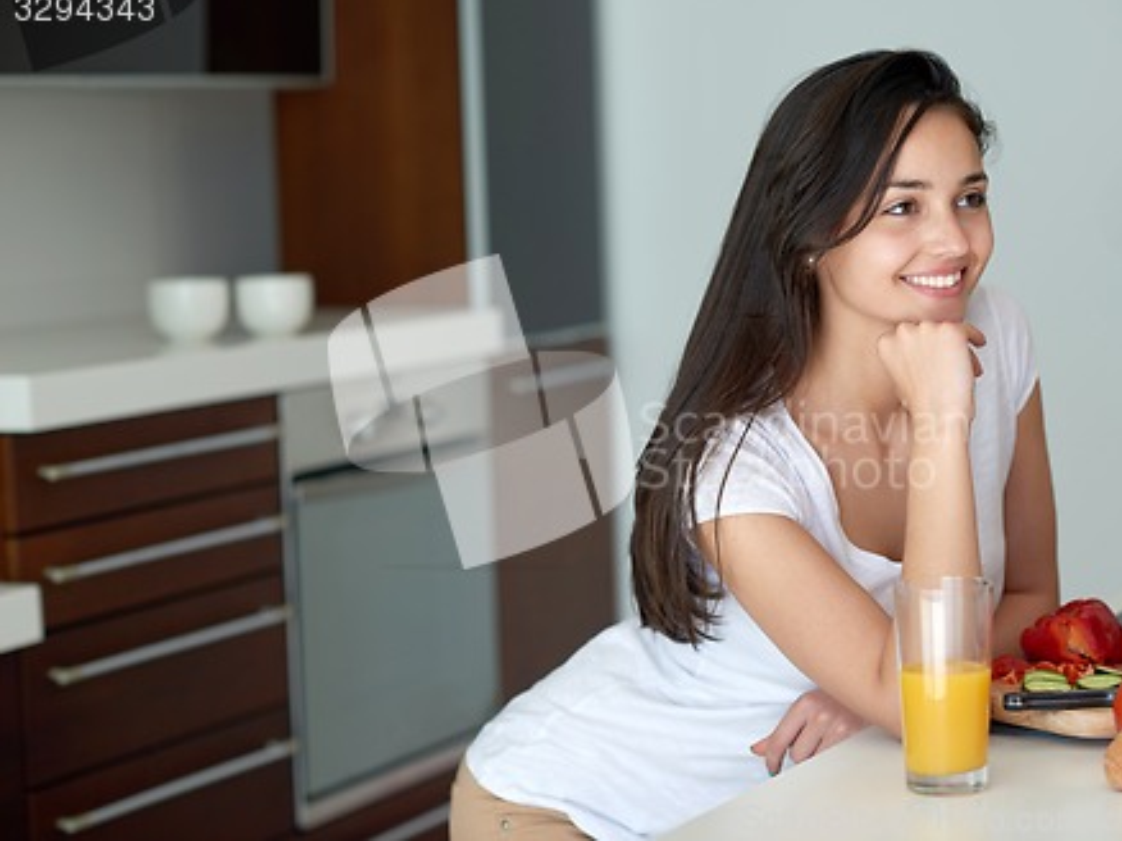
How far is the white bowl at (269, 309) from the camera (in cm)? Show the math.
Edge pixels: (235, 305), (315, 305)
Physical span ≈ 11.6 cm
Apparent span = 315 − 235 = 80 px
Focal length ≈ 3350 px
Distance = focal length × physical span ÷ apparent span = 3350 × 11.6 ÷ 80 = 485.8 cm
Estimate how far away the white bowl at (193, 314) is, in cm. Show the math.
Edge pixels: (147, 308), (230, 308)
Physical span ≈ 11.8 cm
Apparent span = 230 − 147 = 83 px
Distance = focal length × physical span ÷ apparent span = 3350 × 11.8 ÷ 83 = 476.3 cm
